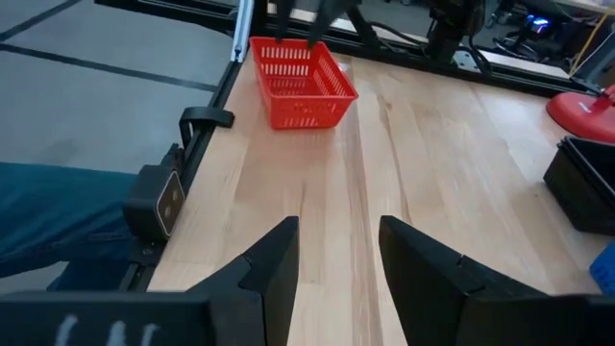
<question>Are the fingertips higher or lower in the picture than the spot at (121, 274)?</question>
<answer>higher</answer>
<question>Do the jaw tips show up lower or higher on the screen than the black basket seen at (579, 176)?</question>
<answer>lower</answer>
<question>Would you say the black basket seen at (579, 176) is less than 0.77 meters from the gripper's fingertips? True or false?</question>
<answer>true</answer>
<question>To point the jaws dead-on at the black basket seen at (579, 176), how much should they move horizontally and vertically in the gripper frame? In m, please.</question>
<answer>right by 0.304, down by 0.074</answer>
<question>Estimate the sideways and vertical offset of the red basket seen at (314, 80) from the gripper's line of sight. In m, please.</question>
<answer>left by 0.004, up by 0.022</answer>
